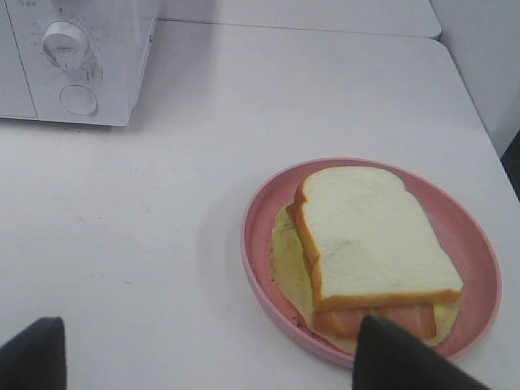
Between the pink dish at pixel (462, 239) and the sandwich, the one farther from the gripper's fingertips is the pink dish.
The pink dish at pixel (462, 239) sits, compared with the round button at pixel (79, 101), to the right in the photo.
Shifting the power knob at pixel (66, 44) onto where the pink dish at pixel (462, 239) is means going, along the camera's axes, 33.8 cm to the right, 16.5 cm down and 0.5 cm forward.
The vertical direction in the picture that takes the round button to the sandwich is down.
